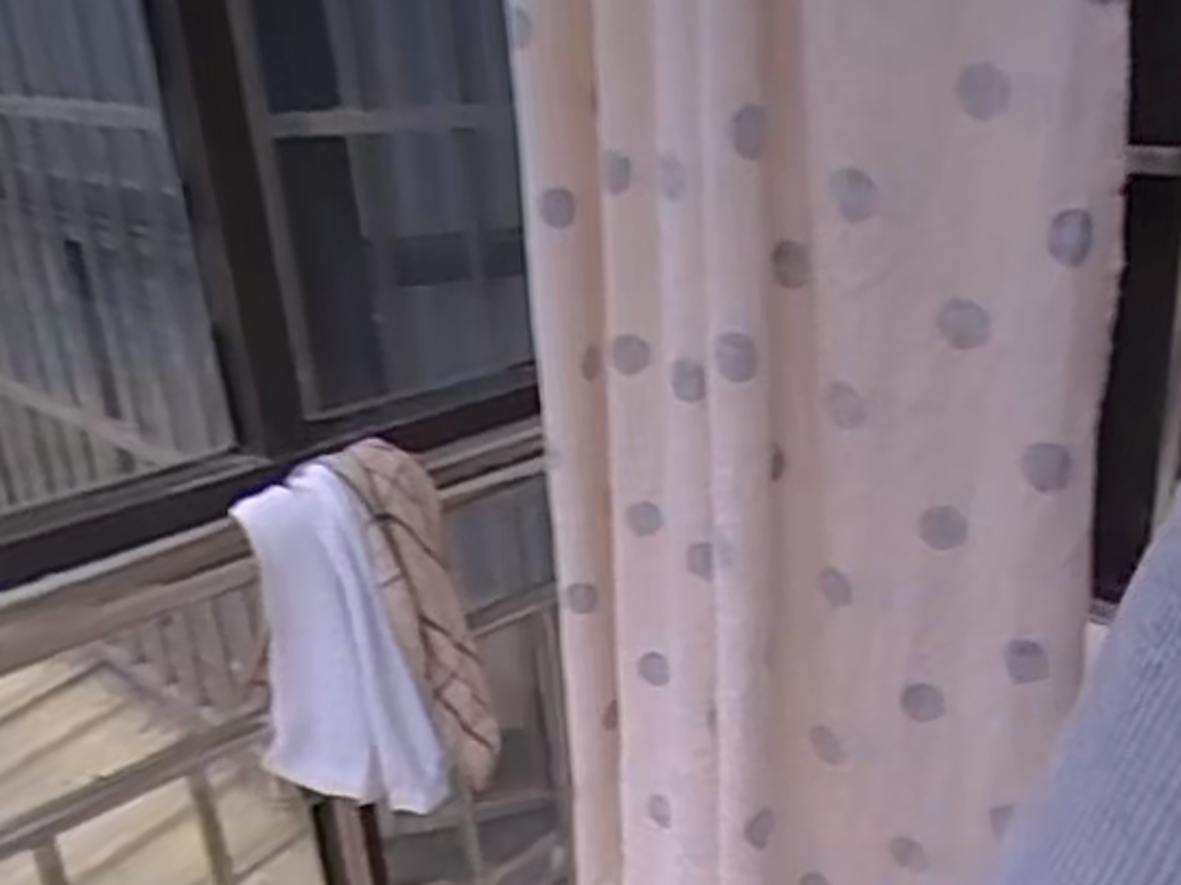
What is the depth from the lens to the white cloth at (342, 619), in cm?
113.0
